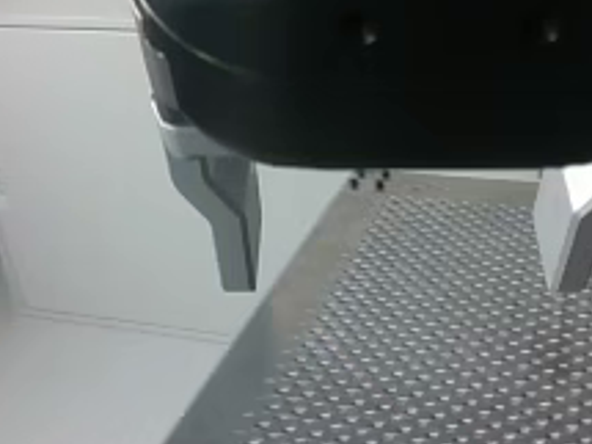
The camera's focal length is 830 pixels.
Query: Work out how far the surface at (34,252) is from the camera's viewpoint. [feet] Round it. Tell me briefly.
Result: Somewhere near 6 feet.
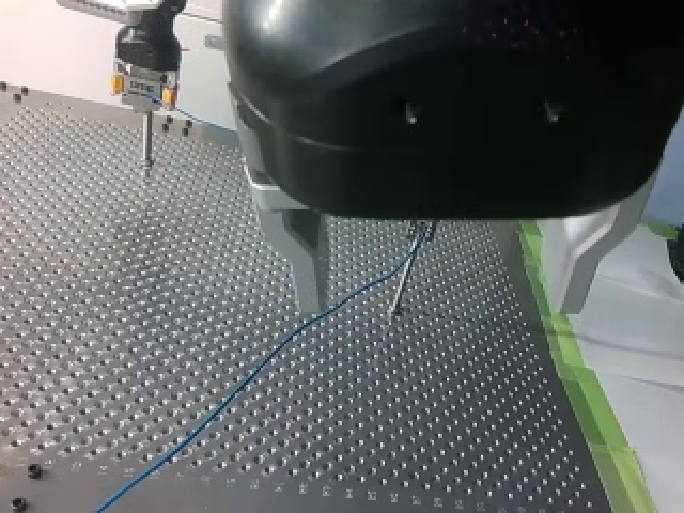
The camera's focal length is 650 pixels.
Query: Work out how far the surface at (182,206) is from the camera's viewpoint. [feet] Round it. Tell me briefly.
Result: Somewhere near 3 feet.
